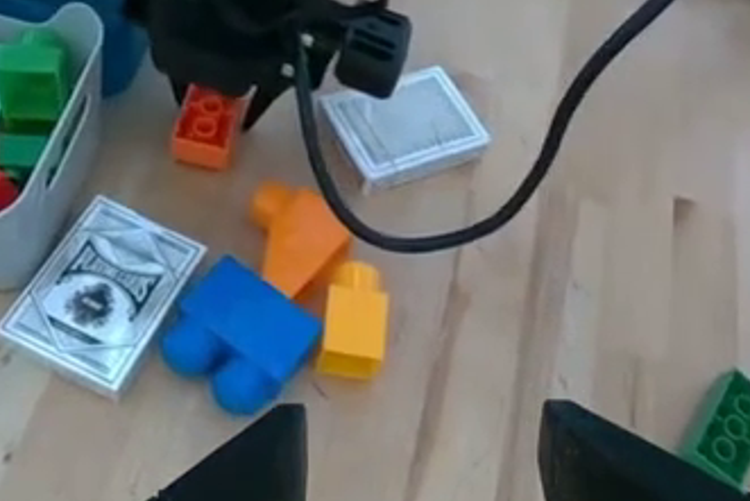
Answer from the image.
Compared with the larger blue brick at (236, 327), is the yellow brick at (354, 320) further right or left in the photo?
Right
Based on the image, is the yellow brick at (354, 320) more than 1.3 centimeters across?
Yes
